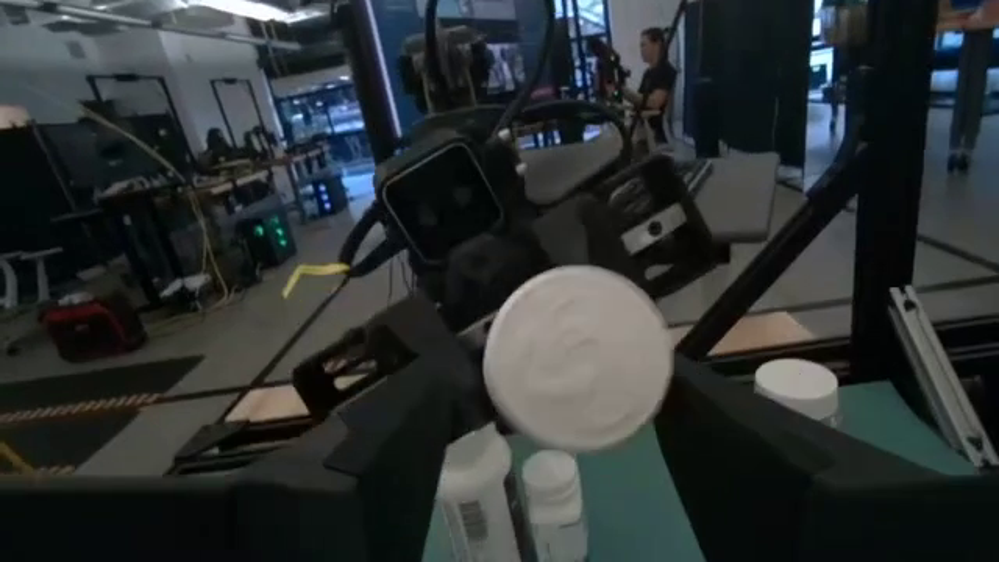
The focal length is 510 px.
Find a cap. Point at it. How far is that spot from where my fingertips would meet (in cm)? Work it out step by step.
Where the fingertips would meet: pixel (550, 374), depth: about 11.0 cm
Cap: pixel (578, 364), depth: about 9.3 cm
Forward = object depth - fingertip depth = 9.3 - 11.0 = -1.7 cm
Right of the fingertips: about 0.4 cm
Down from the fingertips: about -0.5 cm
Straight-line distance = sqrt(forward^2 + right^2 + down^2) = sqrt((-1.7)^2 + 0.4^2 + (-0.5)^2) = 1.8 cm
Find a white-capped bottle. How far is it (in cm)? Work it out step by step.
Pixel: (550, 473)
Edge pixels: (528, 511), (582, 503)
Size in the image = sqrt((582 - 528)^2 + (511 - 503)^2) = 55 px
Actual size: about 3.7 cm
Distance from the camera = focal length * actual size / size in the image = 510 * 3.7 / 55 = 34.3 cm
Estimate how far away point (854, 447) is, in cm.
6.3
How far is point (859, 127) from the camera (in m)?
0.421
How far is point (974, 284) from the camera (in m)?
2.441
